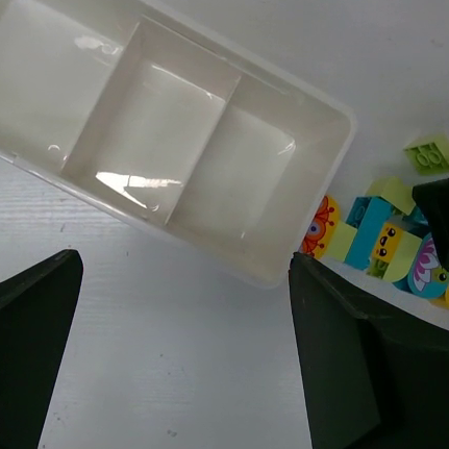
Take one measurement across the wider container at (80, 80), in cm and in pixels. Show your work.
Actual span ≈ 14.2 cm
Opposite edges: (65, 189), (159, 5)
Apparent span = √((159 − 65)² + (189 − 5)²) = 207 px
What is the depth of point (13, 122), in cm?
36.1
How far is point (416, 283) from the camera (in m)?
0.355
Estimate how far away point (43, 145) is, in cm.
36.2
